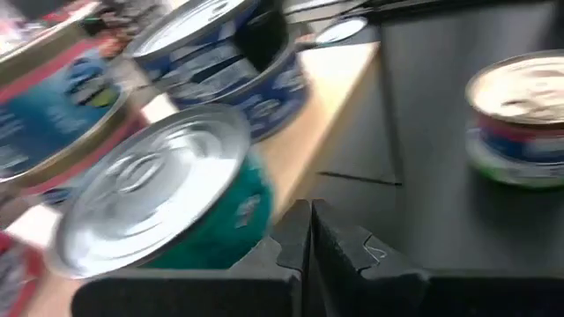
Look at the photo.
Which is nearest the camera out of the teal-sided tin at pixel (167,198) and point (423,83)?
the teal-sided tin at pixel (167,198)
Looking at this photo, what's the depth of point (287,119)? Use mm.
about 155 millimeters
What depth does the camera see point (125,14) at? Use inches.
about 105.3 inches
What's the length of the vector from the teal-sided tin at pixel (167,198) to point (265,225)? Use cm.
about 3.9 centimeters
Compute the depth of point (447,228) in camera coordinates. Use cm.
about 23.4 centimeters
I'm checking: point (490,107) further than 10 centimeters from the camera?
yes
